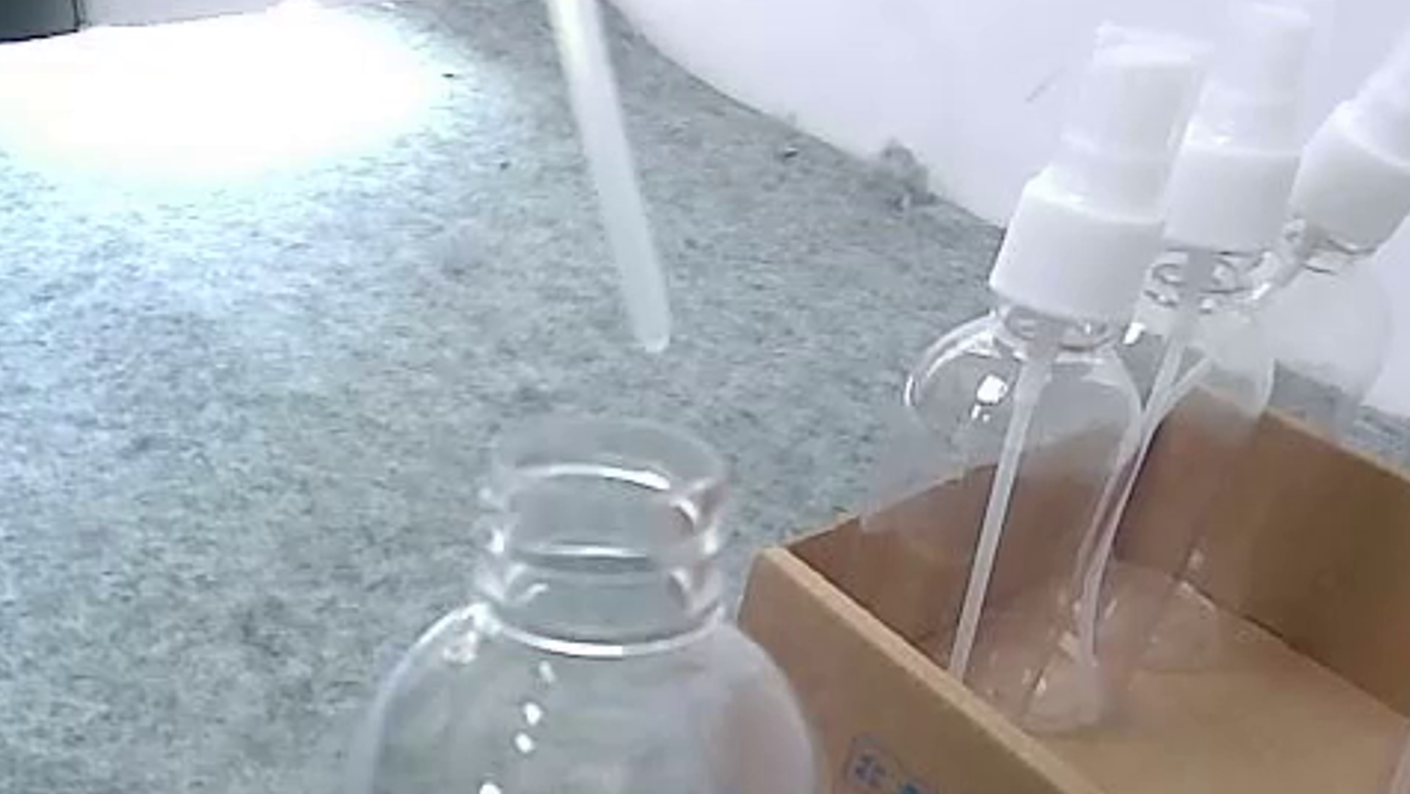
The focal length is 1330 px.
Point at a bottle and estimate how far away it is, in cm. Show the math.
Position in the image: (1020, 401)
Edges: (956, 328), (1135, 392)
Apparent span = sqrt((1135 - 956)**2 + (392 - 328)**2) = 190 px
True span ~ 3.2 cm
Distance = focal length * true span / apparent span = 1330 * 3.2 / 190 = 22.4 cm
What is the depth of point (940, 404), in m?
0.240
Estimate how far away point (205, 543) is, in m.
0.330
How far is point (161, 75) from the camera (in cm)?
59.0
